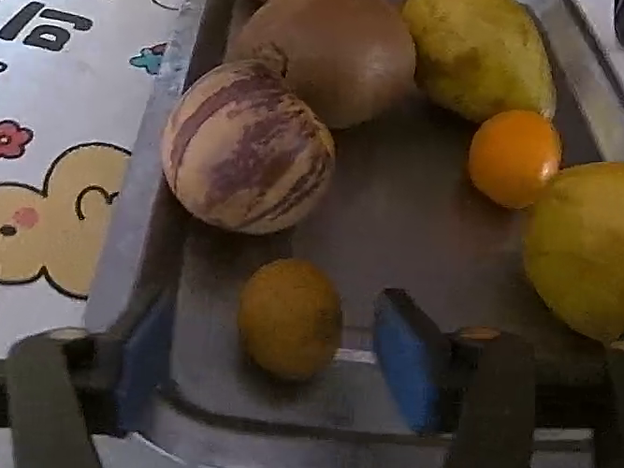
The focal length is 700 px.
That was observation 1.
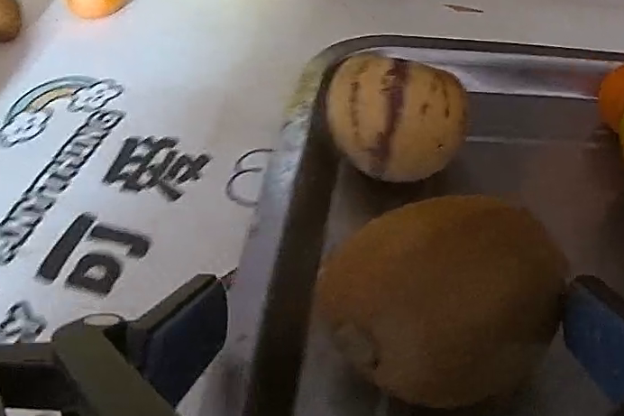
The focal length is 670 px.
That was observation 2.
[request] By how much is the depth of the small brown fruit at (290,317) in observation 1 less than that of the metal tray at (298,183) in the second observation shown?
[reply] 0.052 m
